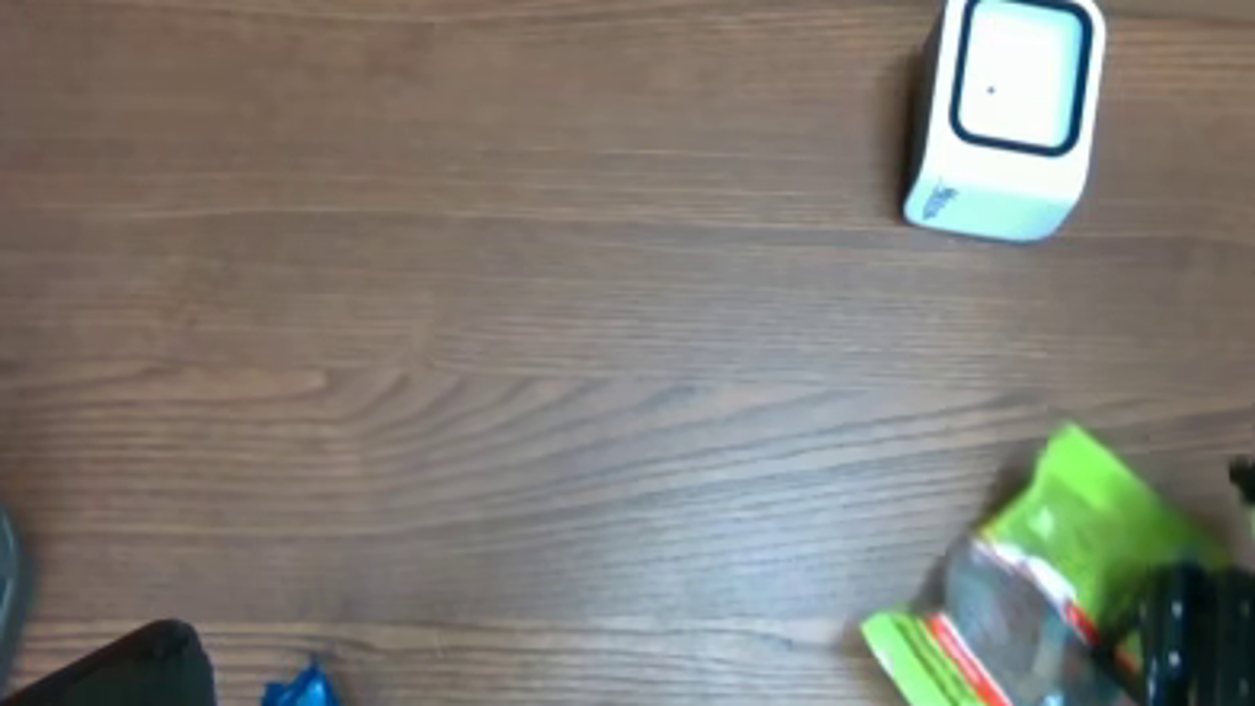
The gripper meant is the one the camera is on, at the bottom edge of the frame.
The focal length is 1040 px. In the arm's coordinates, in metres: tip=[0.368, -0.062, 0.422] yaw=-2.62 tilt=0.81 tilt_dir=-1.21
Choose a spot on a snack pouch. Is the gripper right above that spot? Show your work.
Snack pouch: at (991, 666)
Going straight down, the gripper lands at: (591, 685)
Error right in the image ≈ 0.191 m
Error up in the image ≈ 0.010 m
Image right, in the arm's axes = (cos(yaw), sin(yaw)) = (cos(-2.62), sin(-2.62)) = (-0.867, -0.498)
Image up, in the arm's axes = (-sin(yaw), cos(yaw)) = (0.498, -0.867)
Move = error right × image right + error up × image up = 0.191 × (-0.867, -0.498) + 0.010 × (0.498, -0.867) = (-0.161, -0.104) m
Goal = tip + move = (0.368, -0.062) + (-0.161, -0.104) = (0.207, -0.166) m
Length of the move = √((-0.161)² + (-0.104)²) = 0.192 m
Lined up (within 0.02 m)? 0.192 ≥ 0.02, so no
